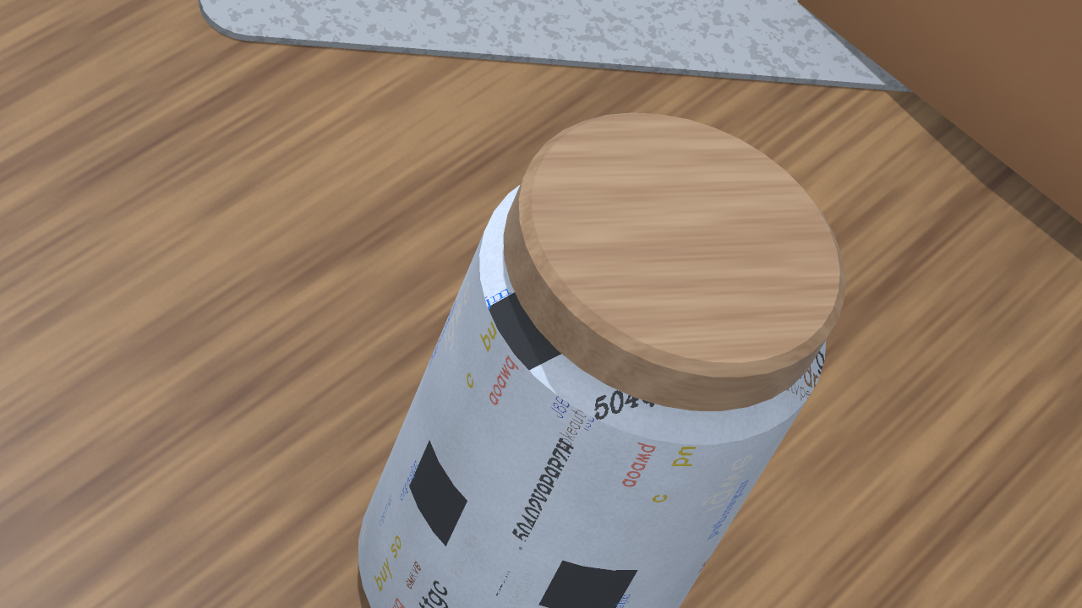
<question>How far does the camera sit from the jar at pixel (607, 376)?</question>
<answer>482mm.</answer>
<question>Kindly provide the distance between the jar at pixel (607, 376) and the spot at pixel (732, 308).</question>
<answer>29mm.</answer>
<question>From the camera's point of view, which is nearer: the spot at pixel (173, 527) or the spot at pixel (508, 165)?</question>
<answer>The spot at pixel (173, 527).</answer>
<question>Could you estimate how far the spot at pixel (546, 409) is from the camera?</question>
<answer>491mm.</answer>
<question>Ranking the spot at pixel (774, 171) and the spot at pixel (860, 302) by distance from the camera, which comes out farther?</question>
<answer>The spot at pixel (860, 302).</answer>
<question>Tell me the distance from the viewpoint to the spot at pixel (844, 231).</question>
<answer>704mm.</answer>
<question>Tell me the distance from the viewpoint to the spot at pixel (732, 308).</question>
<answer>488mm.</answer>
